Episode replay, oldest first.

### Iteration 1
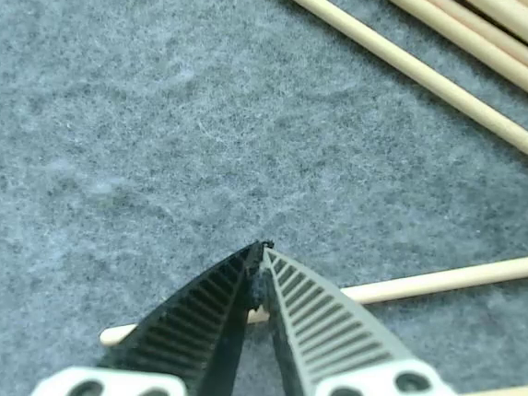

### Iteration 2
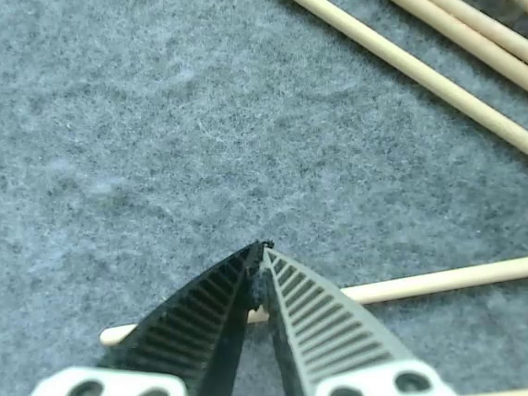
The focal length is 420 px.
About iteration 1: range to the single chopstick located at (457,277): 0.121 m
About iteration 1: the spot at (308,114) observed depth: 0.135 m
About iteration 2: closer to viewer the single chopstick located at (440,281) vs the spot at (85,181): The single chopstick located at (440,281)
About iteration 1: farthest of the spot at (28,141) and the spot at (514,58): The spot at (28,141)
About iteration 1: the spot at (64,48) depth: 0.148 m
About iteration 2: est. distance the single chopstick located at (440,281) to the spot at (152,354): 0.084 m
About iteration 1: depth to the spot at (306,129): 0.135 m
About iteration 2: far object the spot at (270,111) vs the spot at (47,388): The spot at (270,111)
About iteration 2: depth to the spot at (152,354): 0.082 m
